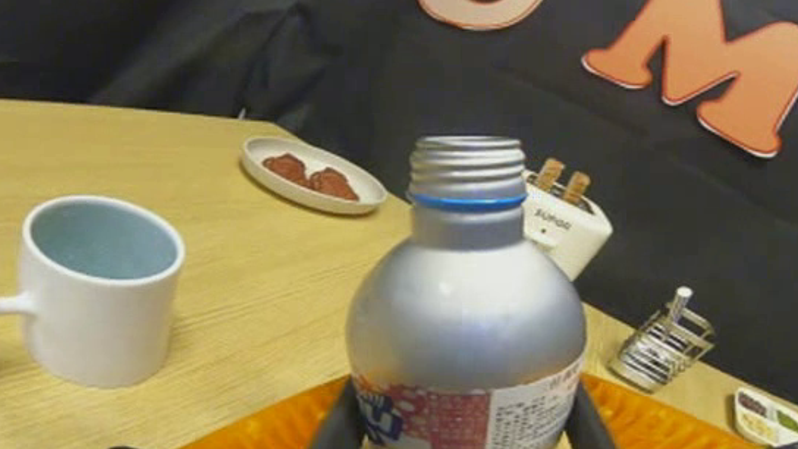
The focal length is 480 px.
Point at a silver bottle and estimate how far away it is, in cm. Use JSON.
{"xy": [464, 329], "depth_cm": 10.0}
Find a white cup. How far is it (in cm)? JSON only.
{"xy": [101, 292], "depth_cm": 13.6}
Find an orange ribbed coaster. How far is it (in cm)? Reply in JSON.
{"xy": [674, 432], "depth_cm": 10.0}
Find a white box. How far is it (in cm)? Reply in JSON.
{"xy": [566, 223], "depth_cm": 47.4}
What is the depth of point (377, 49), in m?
0.876
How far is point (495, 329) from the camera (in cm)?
10.1
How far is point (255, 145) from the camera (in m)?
0.578
